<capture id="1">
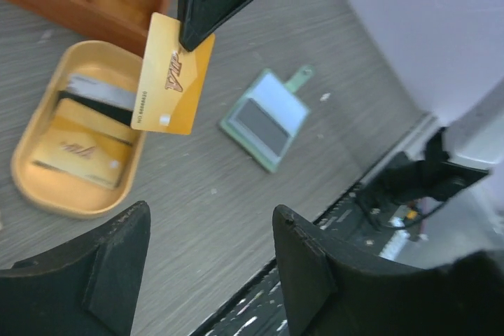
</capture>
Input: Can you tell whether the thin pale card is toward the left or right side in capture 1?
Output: left
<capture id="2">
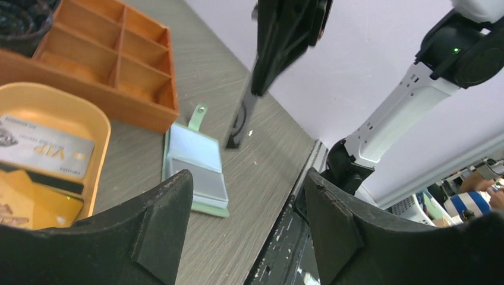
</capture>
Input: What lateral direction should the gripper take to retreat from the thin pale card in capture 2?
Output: right
